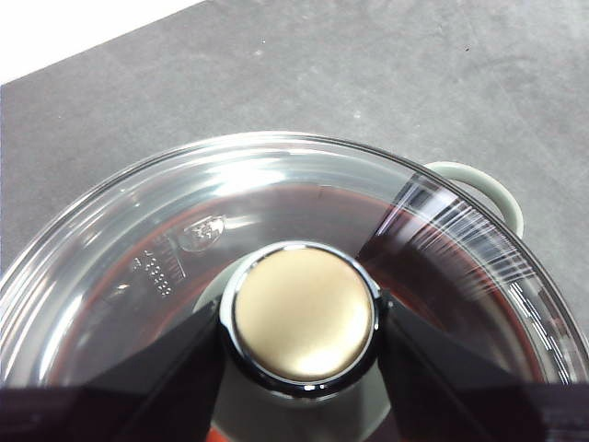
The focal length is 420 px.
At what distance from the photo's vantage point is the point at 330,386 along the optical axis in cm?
10.1

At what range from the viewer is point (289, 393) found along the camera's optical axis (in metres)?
0.100

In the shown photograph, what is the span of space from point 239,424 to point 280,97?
0.402 meters

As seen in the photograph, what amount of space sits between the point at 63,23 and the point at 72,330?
0.442 meters

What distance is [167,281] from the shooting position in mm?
190

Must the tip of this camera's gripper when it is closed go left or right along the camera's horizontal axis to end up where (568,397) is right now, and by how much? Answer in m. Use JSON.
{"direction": "right", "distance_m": 0.035}

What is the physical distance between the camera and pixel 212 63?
19.53 inches

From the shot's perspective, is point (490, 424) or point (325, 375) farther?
point (325, 375)

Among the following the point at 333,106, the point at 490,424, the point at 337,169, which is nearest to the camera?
the point at 490,424

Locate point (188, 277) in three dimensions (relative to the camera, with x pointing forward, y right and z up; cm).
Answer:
(19.2, -5.2, -2.6)

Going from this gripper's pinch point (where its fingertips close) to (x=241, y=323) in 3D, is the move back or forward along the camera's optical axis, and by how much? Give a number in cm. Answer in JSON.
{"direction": "back", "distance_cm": 2.7}

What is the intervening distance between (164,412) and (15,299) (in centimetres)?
11.6

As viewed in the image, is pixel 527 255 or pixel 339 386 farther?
pixel 527 255

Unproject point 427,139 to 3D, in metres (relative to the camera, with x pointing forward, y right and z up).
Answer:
(0.434, 0.131, 0.085)

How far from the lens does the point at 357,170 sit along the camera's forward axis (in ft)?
0.661

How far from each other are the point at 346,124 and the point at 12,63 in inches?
14.76

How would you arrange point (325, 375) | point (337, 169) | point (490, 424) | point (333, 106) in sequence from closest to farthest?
point (490, 424) < point (325, 375) < point (337, 169) < point (333, 106)

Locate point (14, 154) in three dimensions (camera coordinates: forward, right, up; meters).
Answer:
(0.412, -0.282, 0.066)

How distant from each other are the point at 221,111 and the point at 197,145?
269 millimetres

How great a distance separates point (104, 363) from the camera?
6.92 inches

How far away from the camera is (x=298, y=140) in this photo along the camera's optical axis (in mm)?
204

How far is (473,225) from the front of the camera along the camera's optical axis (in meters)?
0.191

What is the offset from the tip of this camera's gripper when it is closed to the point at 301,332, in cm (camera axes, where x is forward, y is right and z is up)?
(-2.8, 0.0, -0.1)

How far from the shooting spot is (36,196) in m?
0.384

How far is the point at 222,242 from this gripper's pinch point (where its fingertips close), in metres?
0.075

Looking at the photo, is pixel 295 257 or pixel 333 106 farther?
pixel 333 106

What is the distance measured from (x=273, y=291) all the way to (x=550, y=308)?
0.135 m
